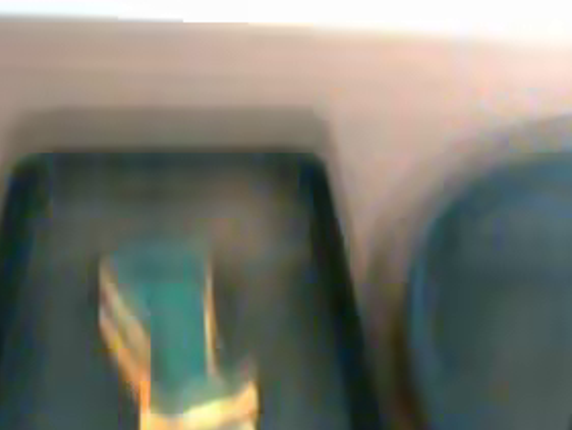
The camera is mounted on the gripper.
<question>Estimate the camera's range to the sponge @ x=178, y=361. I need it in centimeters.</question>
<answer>29.9 centimeters.</answer>
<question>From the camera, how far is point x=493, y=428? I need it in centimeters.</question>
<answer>31.2 centimeters.</answer>
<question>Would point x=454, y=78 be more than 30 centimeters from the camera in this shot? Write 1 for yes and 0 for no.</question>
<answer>1</answer>
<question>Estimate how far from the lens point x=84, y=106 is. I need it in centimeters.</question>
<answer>44.2 centimeters.</answer>
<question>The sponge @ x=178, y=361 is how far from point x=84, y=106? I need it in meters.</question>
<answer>0.218 meters.</answer>
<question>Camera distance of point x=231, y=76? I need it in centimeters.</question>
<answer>47.8 centimeters.</answer>
